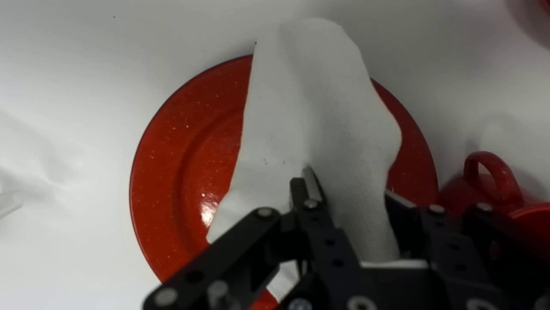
the white cloth located at x=318, y=98 camera range - 15.3 cm.
sensor-to-pixel x=47, y=70 distance - 27.9 cm.
the wide red plate located at x=163, y=164 distance from lens - 26.9 cm.
depth of pixel x=229, y=72 - 24.3 cm.
lens-to-pixel x=266, y=215 distance - 11.9 cm.
